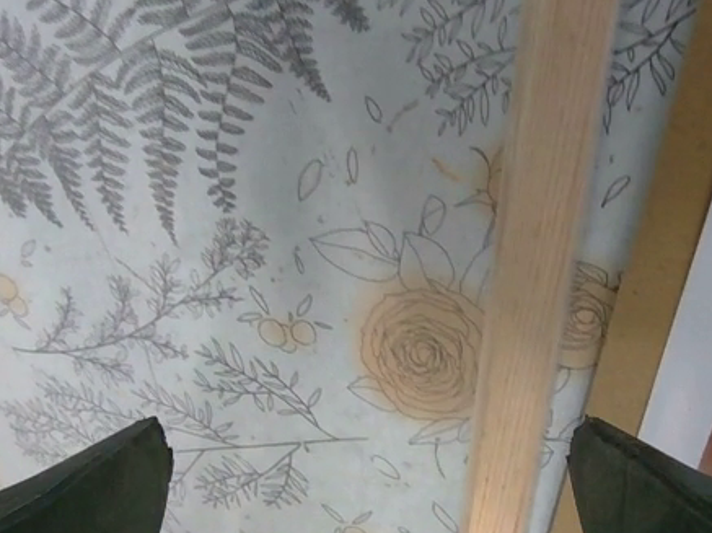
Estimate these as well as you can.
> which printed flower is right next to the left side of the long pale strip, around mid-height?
a big orange-tinted rose-like bloom
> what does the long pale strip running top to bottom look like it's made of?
It looks like light-colored wood.
> To get my fingers lined up with the board @ (652, 274), which way and how far do I move sideways?
Roughly 0.066 m right.
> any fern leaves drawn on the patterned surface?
Yes, there are fern leaves at the upper left.
